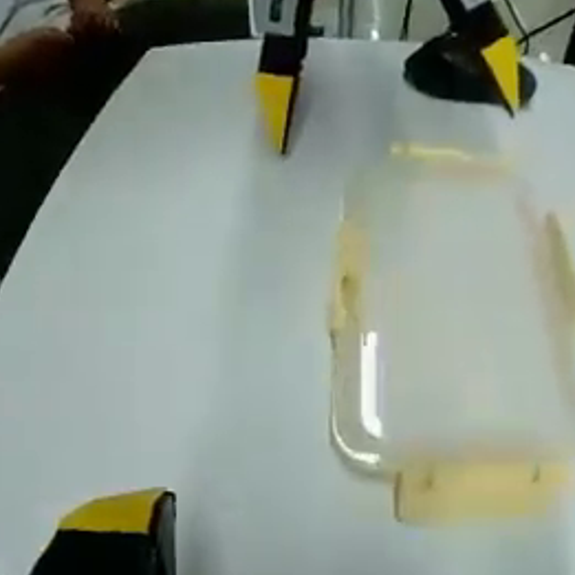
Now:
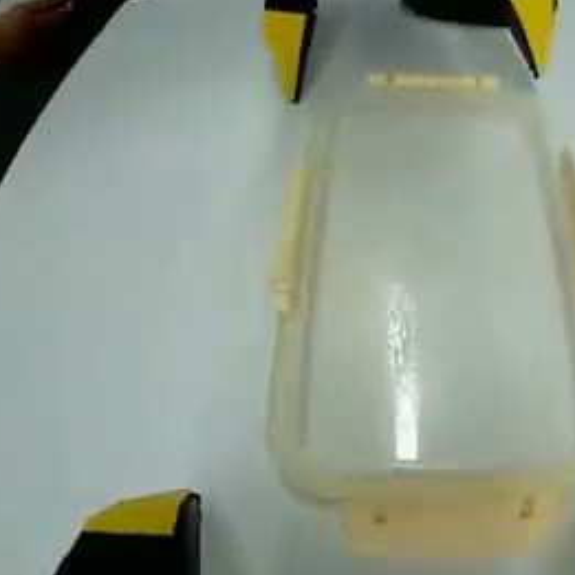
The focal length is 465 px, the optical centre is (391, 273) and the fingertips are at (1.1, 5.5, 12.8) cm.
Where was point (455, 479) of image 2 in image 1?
[484, 451]
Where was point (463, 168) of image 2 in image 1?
[464, 225]
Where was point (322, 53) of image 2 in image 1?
[307, 113]
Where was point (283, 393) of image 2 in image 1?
[342, 388]
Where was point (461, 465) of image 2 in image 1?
[492, 437]
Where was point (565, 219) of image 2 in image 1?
[547, 265]
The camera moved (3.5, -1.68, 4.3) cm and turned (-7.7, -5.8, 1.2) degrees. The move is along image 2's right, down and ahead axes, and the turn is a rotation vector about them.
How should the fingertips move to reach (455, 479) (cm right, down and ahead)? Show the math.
Match in image 1: (484, 451)
Lens distortion: noticeable, but triangulation still works here
With the camera's turn undone = (484, 451) rotated by (7.7, 5.8, -1.2) degrees = (532, 384)
Shift in y = 384 - 479 = -95 px
Pixels from centre = 384 - 273 = 111 px
Depth = (focal length * move down - pixels from centre * move ahead) / shift = (465 * (-1.68) - 111 * 4.3) / (-95) = (-781.2 - 477.3) / (-95) = -1258.5 / (-95) = 13.2 cm
Right of the camera ≈ 2.0 cm
Down from the camera ≈ 6.4 cm
Offset = (right, down, depth) - fingertips = (2.0, 6.4, 13.2) - (1.1, 5.5, 12.8) = (0.9, 0.9, 0.4) cm
If I closed now, would that point be between the fingertips? maybe
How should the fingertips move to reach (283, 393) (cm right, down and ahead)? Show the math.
Match in image 1: (342, 388)
Lens distortion: small
With the camera's turn undone = (342, 388) rotated by (7.7, 5.8, -1.2) degrees = (392, 323)
Shift in x = 392 - 283 = 109 px
Pixels from centre = 392 - 391 = 1 px
Depth = (focal length * move right - pixels from centre * move ahead) / shift = (465 * 3.5 - 1 * 4.3) / 109 = (1627.5 - 4.3) / 109 = 1623.2 / 109 = 14.9 cm
Right of the camera ≈ -3.6 cm
Down from the camera ≈ 4.0 cm
Offset = (right, down, depth) - fingertips = (-3.6, 4.0, 14.9) - (1.1, 5.5, 12.8) = (-4.7, -1.5, 2.1) cm
If I closed now, would that point be between the fingertips? no
